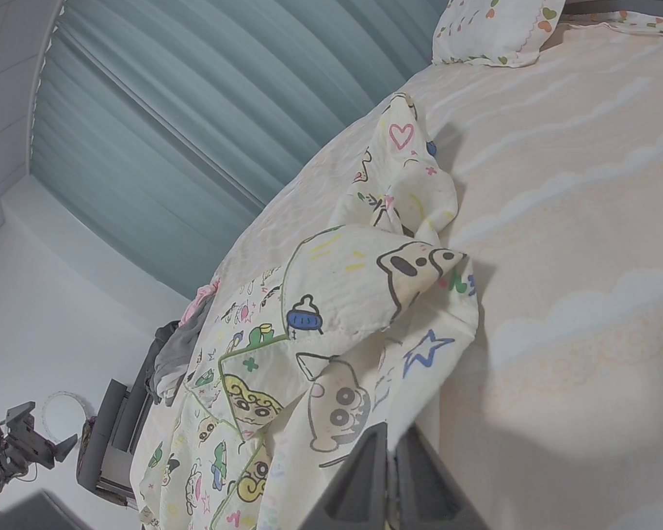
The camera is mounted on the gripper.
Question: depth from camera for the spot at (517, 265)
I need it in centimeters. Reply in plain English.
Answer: Close to 9.3 cm.

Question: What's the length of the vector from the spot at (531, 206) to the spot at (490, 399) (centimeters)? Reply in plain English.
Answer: Approximately 10.4 cm.

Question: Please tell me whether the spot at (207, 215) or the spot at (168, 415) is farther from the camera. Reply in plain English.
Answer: The spot at (207, 215) is further.

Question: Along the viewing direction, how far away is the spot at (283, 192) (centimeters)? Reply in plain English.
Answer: That's 117.1 cm.

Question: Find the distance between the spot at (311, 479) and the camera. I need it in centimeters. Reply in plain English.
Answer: Depth: 9.8 cm.

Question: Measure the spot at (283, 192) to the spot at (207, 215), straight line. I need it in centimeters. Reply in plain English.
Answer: I'd say 103.0 cm.

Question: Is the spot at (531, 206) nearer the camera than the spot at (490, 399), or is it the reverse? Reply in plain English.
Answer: The spot at (490, 399), it seems.

